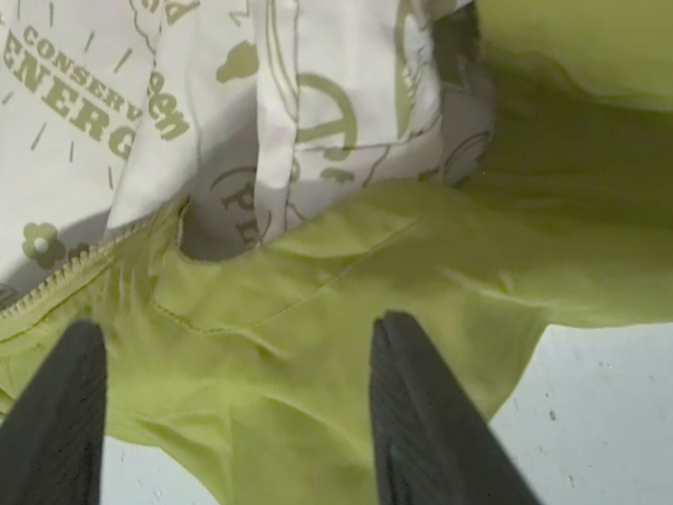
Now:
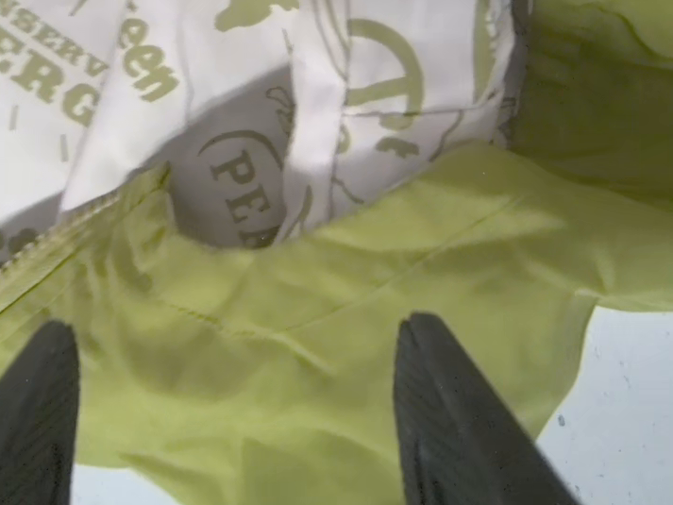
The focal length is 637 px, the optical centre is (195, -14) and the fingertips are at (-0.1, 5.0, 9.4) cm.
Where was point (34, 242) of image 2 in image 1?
[86, 251]
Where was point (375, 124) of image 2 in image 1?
[319, 156]
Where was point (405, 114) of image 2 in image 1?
[343, 149]
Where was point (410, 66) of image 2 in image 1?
[346, 110]
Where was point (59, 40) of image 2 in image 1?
[106, 91]
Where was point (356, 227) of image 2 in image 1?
[301, 239]
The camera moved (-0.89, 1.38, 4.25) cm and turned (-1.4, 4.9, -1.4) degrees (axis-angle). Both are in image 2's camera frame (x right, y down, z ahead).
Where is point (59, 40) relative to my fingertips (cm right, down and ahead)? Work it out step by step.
In image 1: (106, 91)
Lens distortion: small, but non-square pixels can throw off triangulation
Depth ~ 16.6 cm
Right of the camera = (x - centre x) * depth / focal length = (59 - 195) * 16.6 / 637 = -3.5 cm
Down from the camera = (y - centre y) * depth / focal length = (40 - (-14)) * 16.6 / 637 = 1.4 cm
From the fingertips = (right, down, depth) - fingertips = (-3.5, 1.4, 16.6) - (-0.1, 5.0, 9.4) = (-3.4, -3.6, 7.2) cm
Would the fingertips close on that exact spot? no
